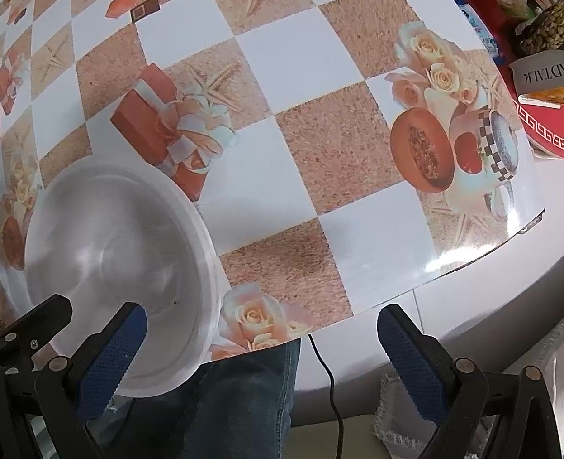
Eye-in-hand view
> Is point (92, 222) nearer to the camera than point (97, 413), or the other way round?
Point (97, 413).
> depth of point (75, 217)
15.2 cm.
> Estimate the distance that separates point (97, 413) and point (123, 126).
18.3 cm.
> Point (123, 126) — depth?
16.9 cm.
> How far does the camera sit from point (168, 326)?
16.5 cm.
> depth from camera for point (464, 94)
15.7 cm.
